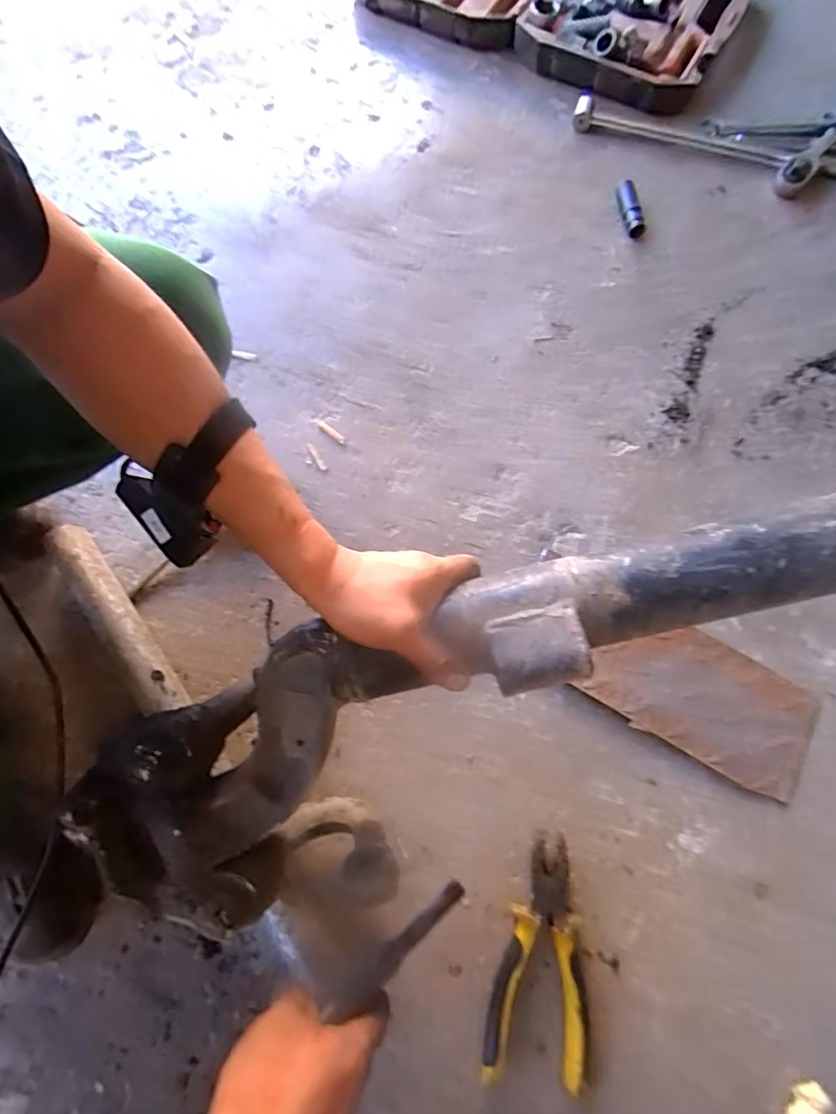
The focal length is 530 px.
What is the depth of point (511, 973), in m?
0.443
